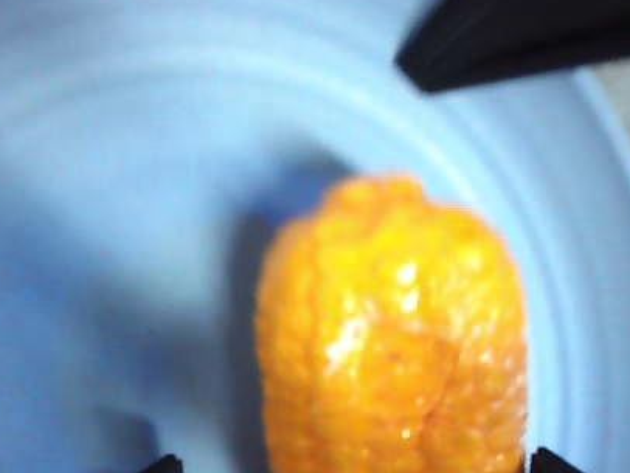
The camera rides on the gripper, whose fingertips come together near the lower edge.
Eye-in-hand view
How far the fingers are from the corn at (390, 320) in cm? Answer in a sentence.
The corn at (390, 320) is 2.9 cm away.

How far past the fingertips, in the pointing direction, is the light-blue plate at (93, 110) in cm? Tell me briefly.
5.5 cm from the fingertips.

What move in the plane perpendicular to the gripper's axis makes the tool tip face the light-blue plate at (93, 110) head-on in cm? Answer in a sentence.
Move 5.9 cm left and 5.6 cm up to align with the light-blue plate at (93, 110).

